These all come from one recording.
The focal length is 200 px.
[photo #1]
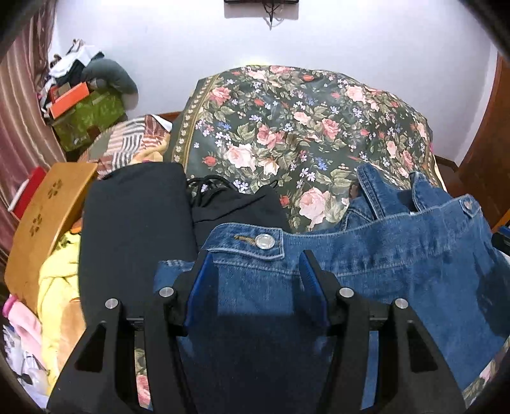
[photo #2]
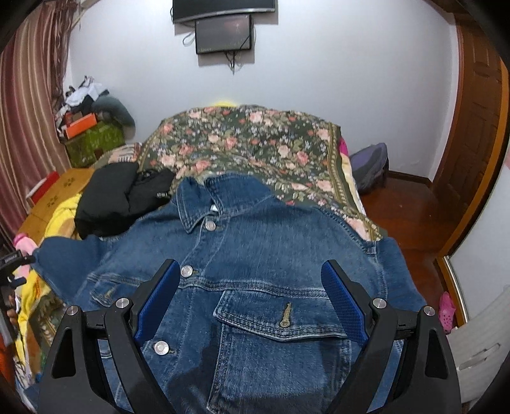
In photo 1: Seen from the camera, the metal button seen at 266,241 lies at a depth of 16 centimeters.
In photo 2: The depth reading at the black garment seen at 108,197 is 38 centimeters.
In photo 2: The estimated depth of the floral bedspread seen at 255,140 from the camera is 65 centimeters.
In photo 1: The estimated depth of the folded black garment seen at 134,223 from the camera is 20 centimeters.
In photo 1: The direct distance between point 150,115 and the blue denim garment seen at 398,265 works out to 83 centimeters.
